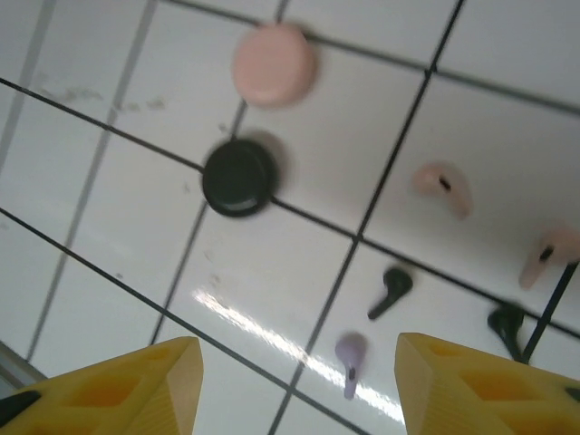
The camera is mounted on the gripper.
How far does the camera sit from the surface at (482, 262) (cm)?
The surface at (482, 262) sits about 18.4cm away.
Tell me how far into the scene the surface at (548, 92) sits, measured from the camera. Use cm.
17.6cm or so.
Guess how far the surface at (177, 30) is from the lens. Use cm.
Somewhere near 24.6cm.
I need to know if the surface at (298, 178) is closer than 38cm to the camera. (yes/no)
Yes.
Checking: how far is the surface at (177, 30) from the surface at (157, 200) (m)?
roughly 0.119m
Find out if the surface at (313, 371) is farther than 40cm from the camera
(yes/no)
No.
